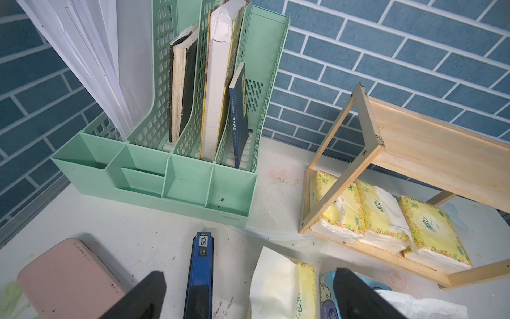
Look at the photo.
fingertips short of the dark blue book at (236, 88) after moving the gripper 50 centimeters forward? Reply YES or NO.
NO.
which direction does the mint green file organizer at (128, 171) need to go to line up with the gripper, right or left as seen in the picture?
Right.
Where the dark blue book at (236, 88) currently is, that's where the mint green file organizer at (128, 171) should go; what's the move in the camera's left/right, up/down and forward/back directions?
19 centimeters to the right, 14 centimeters up and 1 centimeter forward.
